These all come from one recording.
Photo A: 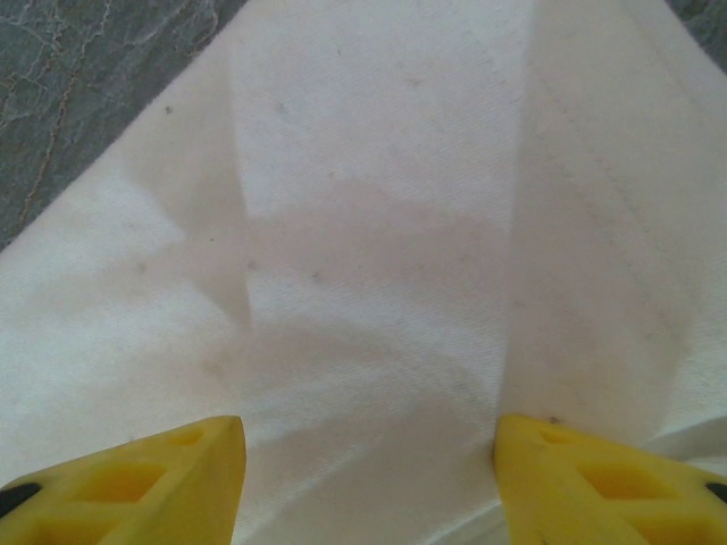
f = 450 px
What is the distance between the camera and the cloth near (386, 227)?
10 centimetres

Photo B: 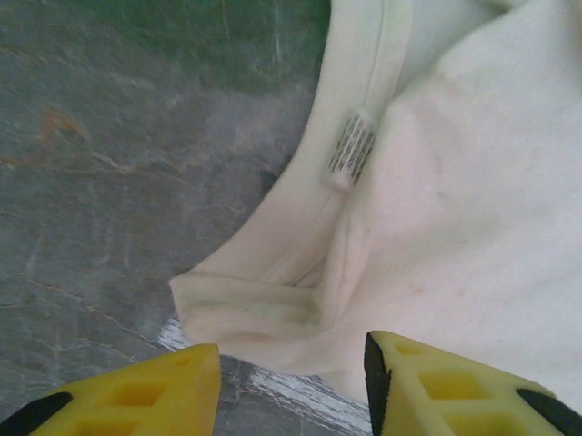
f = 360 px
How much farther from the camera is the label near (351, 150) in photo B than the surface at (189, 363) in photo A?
2 centimetres

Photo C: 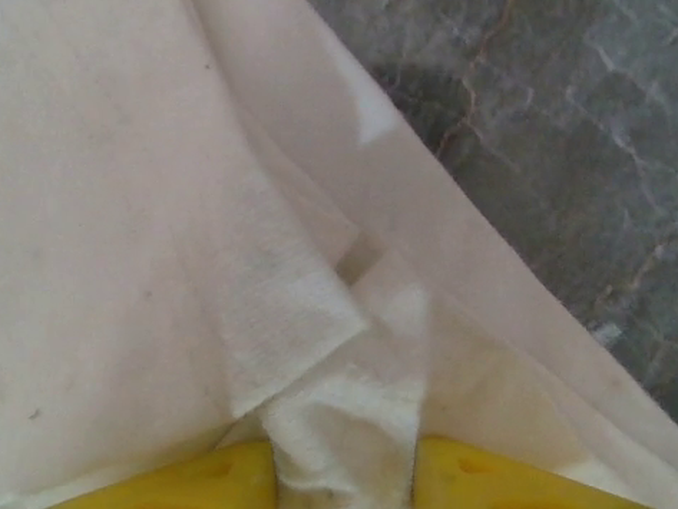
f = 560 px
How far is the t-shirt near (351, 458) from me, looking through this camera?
9 centimetres

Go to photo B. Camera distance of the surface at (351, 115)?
13 centimetres

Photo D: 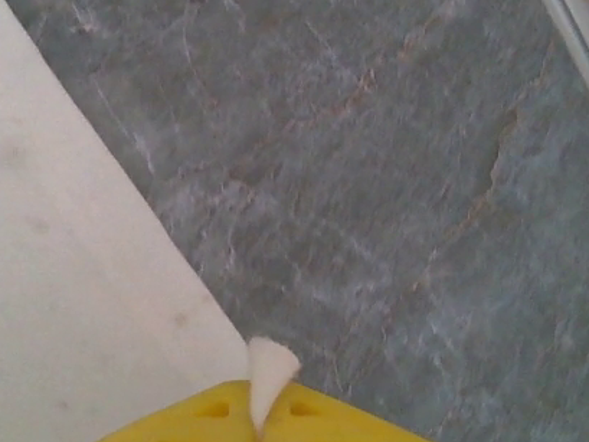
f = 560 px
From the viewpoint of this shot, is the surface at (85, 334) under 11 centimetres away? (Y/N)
N

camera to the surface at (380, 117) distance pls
20 centimetres

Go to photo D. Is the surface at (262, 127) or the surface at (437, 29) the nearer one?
the surface at (262, 127)

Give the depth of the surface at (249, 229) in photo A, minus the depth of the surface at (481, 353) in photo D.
-10 centimetres

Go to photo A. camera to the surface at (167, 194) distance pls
10 centimetres

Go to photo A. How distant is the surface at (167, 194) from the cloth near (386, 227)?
5 centimetres

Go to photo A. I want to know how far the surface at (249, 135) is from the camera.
10 centimetres

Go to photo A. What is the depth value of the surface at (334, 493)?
10 centimetres

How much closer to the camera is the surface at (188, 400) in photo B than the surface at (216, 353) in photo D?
10 centimetres

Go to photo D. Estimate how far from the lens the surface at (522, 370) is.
21 centimetres

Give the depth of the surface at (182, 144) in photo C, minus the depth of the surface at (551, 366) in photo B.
-5 centimetres

